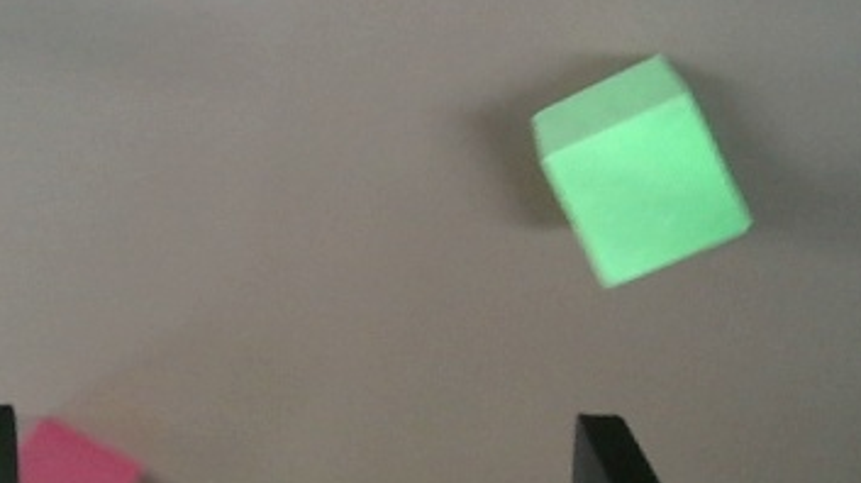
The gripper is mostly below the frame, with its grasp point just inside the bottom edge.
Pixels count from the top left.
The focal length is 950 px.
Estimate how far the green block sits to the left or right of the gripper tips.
Right: 11.6 cm.

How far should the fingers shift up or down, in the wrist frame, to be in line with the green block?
Up: 1.8 cm.

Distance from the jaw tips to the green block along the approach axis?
19.4 cm.

